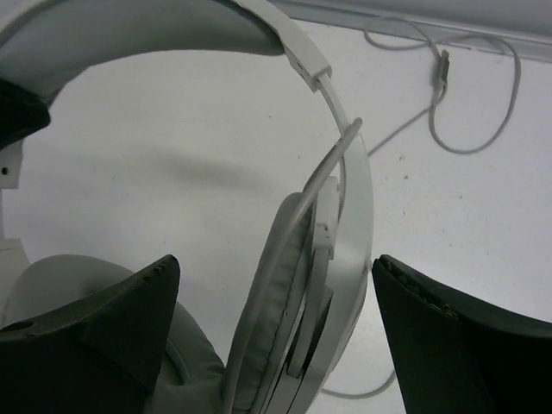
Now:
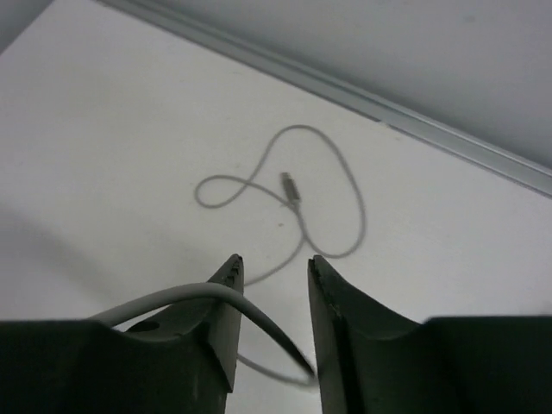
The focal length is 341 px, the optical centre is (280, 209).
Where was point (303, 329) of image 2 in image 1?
[463, 275]
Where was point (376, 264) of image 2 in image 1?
[517, 194]
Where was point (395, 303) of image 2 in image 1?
[549, 228]
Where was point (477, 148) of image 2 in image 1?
out of view
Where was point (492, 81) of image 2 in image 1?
out of view
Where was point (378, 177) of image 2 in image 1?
[490, 106]
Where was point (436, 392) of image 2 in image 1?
on the gripper
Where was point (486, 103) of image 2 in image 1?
out of view
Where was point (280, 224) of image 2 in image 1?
[406, 177]
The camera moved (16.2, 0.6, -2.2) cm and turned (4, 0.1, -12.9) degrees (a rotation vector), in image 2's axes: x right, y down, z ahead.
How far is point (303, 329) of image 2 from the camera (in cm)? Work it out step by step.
Same point in image 1: (463, 275)
Lens distortion: small
Without the rotation = (463, 275) rotated by (-4, -0.1, 12.9) degrees = (444, 340)
Parallax in x = 444 - 303 = 141 px
Pixels from centre = 444 - 280 = 164 px
Depth = (focal length * move right - pixels from centre * move ahead) / parallax = (341 * 16.2 - 164 * (-2.2)) / 141 = (5524.2 - (-360.8)) / 141 = 5885 / 141 = 41.7 cm
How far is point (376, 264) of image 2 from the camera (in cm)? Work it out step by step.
Same point in image 1: (517, 194)
Lens distortion: small
Without the rotation = (517, 194) rotated by (-4, -0.1, 12.9) degrees = (512, 271)
Parallax in x = 512 - 376 = 136 px
Pixels from centre = 512 - 280 = 232 px
Depth = (focal length * move right - pixels from centre * move ahead) / parallax = (341 * 16.2 - 232 * (-2.2)) / 136 = (5524.2 - (-510.4)) / 136 = 6034.6 / 136 = 44.4 cm
